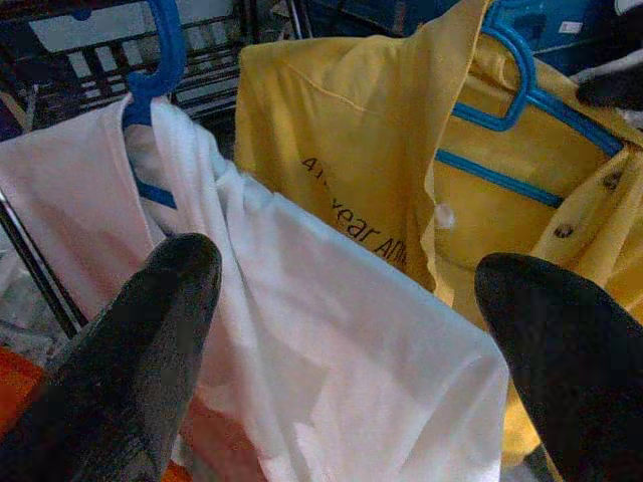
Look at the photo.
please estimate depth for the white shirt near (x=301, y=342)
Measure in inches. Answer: 9.7 in
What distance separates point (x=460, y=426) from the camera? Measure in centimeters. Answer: 22.7 cm
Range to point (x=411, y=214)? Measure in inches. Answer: 14.0 in
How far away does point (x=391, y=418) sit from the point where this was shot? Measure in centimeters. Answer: 24.1 cm
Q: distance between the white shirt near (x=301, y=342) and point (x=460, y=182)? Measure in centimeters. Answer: 19.5 cm
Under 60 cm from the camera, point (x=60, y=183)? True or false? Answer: true
